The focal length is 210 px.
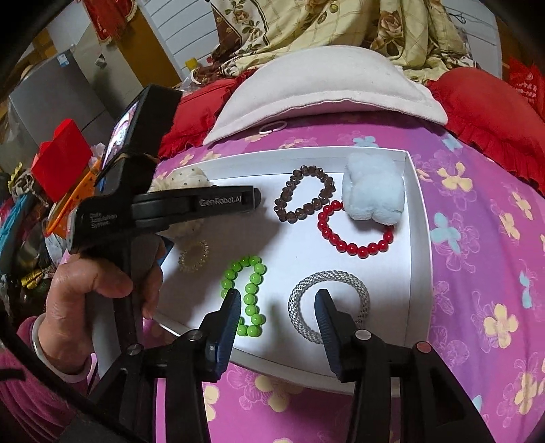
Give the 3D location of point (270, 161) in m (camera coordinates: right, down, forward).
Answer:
(-0.005, -0.098, 0.240)

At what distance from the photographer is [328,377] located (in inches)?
4.60

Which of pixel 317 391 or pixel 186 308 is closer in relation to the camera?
pixel 317 391

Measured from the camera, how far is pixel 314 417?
105mm

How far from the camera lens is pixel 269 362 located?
0.132 m

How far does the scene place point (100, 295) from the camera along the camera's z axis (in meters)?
0.095

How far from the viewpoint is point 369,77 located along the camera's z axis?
0.683 feet

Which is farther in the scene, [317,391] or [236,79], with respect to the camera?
[236,79]

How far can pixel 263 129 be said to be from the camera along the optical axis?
13.53 inches

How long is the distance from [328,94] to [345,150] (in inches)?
4.92

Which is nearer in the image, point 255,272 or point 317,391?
point 317,391

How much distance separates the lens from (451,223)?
143mm

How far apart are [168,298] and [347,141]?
29.6cm

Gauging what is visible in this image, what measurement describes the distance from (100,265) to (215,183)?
0.229 m

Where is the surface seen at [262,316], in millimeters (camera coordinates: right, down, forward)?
(-9, 58, 159)

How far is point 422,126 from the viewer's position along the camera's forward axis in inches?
8.50

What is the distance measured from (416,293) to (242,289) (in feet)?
0.458
